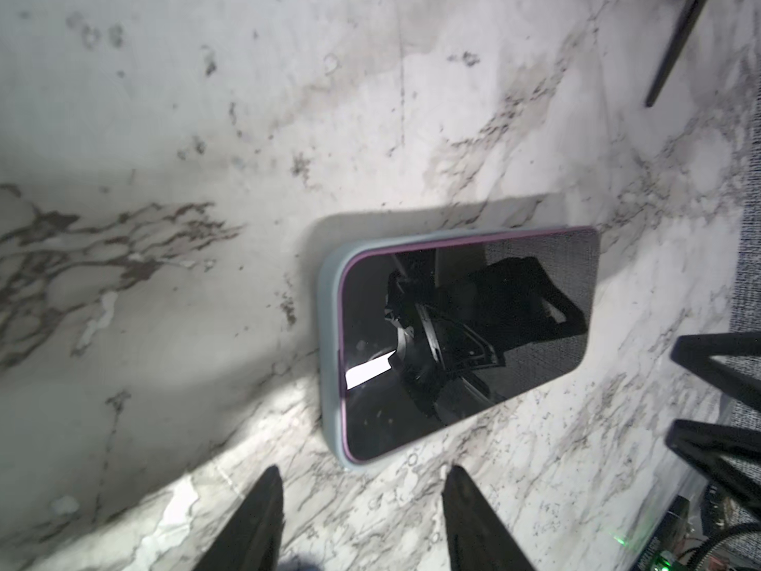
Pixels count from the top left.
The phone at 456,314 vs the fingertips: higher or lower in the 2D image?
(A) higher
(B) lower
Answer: A
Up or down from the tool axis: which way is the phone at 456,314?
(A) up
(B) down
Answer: A
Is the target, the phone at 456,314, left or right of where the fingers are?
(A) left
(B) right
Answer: B
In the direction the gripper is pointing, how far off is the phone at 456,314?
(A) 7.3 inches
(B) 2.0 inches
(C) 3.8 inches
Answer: B
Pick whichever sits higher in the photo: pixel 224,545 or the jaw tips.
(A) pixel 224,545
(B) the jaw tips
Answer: B
